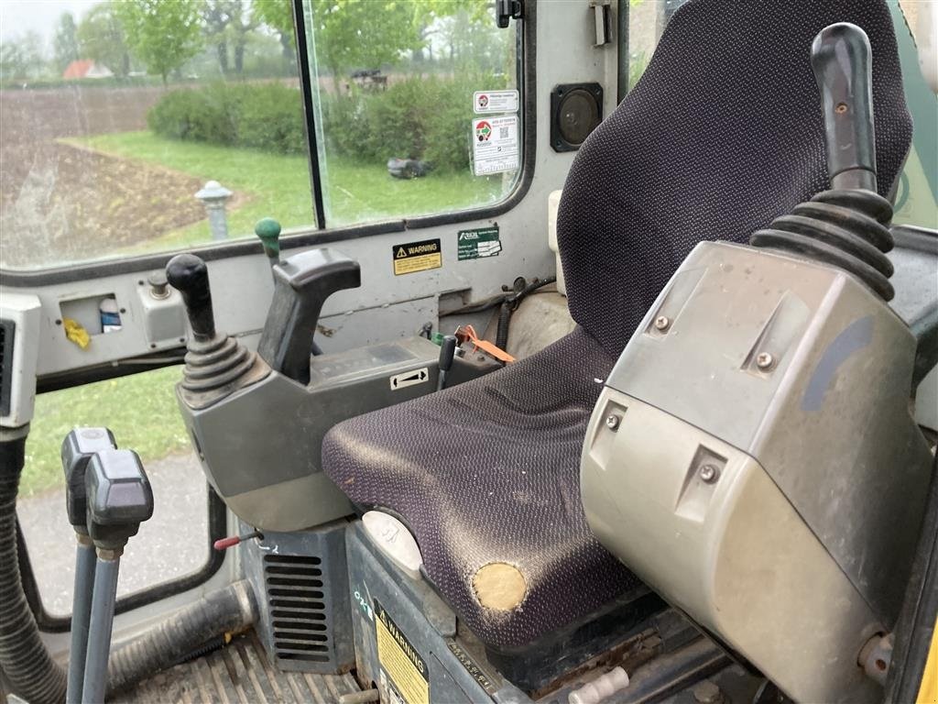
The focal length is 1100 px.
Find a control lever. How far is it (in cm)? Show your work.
Position in the image: (849, 170)
Edges: (842, 269), (845, 23)
Apparent size = √((845 - 842)² + (269 - 23)²) = 246 px
Actual size ≈ 19.0 cm
Depth = focal length · actual size / apparent size = 1100 · 19.0 / 246 = 85.0 cm
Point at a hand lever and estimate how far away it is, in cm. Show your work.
Position in the image: (847, 105)
Edges: (837, 23), (855, 188)
Apparent size = √((855 - 837)² + (188 - 23)²) = 166 px
Actual size ≈ 12.8 cm
Depth = focal length · actual size / apparent size = 1100 · 12.8 / 166 = 84.8 cm
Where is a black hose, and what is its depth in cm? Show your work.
Position in the image: (183, 634)
Edges: (108, 677), (252, 593)
Apparent size = √((252 - 108)² + (677 - 593)²) = 167 px
Actual size ≈ 23.9 cm
Depth = focal length · actual size / apparent size = 1100 · 23.9 / 167 = 157.4 cm
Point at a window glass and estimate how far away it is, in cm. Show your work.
Position in the image: (161, 463)
Edges: (68, 613), (133, 375)
Apparent size = √((133 - 68)² + (613 - 375)²) = 247 px
Actual size ≈ 34.7 cm
Depth = focal length · actual size / apparent size = 1100 · 34.7 / 247 = 154.5 cm
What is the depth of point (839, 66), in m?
0.84
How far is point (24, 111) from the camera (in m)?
1.35
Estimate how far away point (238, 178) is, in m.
1.52
